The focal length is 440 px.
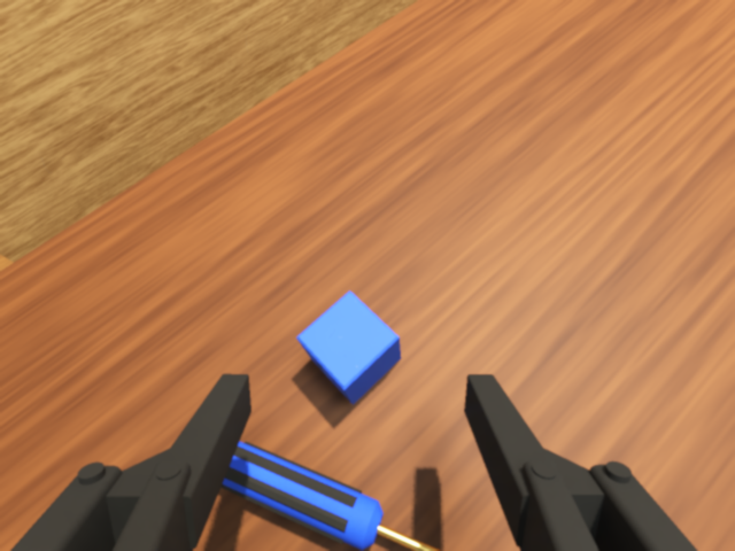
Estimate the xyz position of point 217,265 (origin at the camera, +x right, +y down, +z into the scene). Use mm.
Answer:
(-78, -5, 227)

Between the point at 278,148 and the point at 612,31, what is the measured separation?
22.9cm

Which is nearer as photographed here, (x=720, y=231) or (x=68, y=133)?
(x=720, y=231)

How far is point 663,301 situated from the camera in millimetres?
196

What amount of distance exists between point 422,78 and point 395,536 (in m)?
0.252

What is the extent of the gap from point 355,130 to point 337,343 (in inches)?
5.80

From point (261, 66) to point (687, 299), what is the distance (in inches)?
25.18

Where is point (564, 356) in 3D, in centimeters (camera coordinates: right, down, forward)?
(8.5, 3.5, 18.8)

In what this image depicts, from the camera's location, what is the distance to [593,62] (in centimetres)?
27.1

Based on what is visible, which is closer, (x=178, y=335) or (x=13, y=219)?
(x=178, y=335)

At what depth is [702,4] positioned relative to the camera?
287 mm

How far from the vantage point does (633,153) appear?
9.27 inches

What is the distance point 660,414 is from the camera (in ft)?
0.571

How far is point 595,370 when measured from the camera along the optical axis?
18.4cm

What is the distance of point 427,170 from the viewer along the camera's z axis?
9.58 inches

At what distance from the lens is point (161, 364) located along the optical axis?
0.204 metres

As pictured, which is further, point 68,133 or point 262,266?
point 68,133

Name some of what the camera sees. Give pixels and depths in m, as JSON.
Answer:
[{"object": "screwdriver", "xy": [310, 498], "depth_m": 0.156}, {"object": "block", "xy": [351, 346], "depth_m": 0.169}]
